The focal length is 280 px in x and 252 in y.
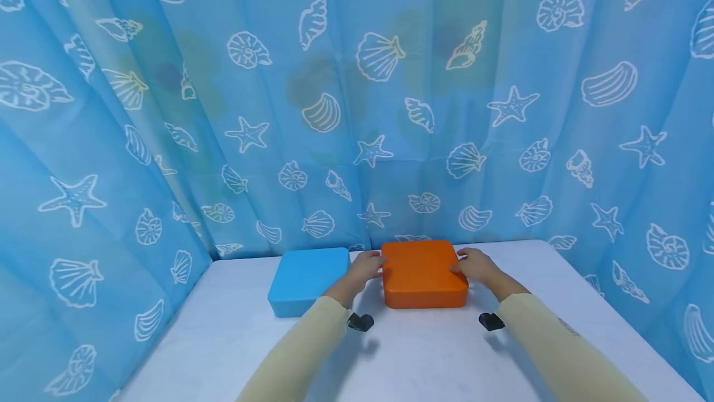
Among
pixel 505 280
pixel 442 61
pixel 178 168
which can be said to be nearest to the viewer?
pixel 505 280

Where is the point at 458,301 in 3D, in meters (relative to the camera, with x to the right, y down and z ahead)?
(0.240, 0.246, 0.616)

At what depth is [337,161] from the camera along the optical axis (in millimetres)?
696

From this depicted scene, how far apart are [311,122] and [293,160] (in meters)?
0.118

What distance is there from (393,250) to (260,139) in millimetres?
452

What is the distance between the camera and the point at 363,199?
0.749 meters

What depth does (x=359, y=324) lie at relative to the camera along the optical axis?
1.700 ft

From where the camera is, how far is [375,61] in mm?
569

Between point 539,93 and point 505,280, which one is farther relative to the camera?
point 539,93

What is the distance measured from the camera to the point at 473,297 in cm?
65.0

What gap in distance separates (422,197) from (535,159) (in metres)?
0.284

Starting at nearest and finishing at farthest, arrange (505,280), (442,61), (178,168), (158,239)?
(505,280) < (442,61) < (158,239) < (178,168)

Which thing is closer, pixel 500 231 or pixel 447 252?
pixel 447 252

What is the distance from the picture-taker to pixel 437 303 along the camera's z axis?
0.618 metres

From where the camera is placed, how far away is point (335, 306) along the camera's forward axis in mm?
490

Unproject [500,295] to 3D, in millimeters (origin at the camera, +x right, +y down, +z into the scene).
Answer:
(267, 185, 494)

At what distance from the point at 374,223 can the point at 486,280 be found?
1.121ft

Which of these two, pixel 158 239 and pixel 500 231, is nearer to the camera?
pixel 158 239

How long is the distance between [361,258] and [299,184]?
0.290 metres

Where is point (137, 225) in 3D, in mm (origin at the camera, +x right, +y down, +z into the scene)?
(-433, 52, 560)

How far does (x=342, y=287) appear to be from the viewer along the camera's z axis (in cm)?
52.4

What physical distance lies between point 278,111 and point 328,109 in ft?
0.385

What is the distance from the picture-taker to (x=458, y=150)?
2.172 ft
